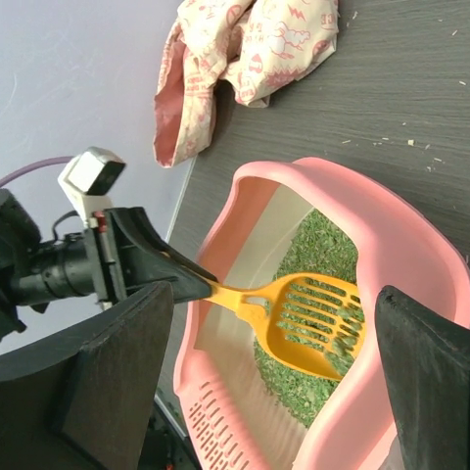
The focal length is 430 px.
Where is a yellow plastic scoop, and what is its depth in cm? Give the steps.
Position in the image: (304, 310)
Endpoints: (275, 359), (293, 274)
Size in the image = √((293 − 275)² + (359 − 274)²) = 87 px
Physical size ≈ 8.9 cm
Depth = focal length × physical size / size in the image = 430 × 8.9 / 87 = 44.0 cm
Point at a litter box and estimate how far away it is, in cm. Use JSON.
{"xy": [249, 436], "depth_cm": 45.3}
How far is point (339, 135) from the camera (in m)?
0.539
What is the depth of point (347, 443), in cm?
31.3
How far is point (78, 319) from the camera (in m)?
0.850
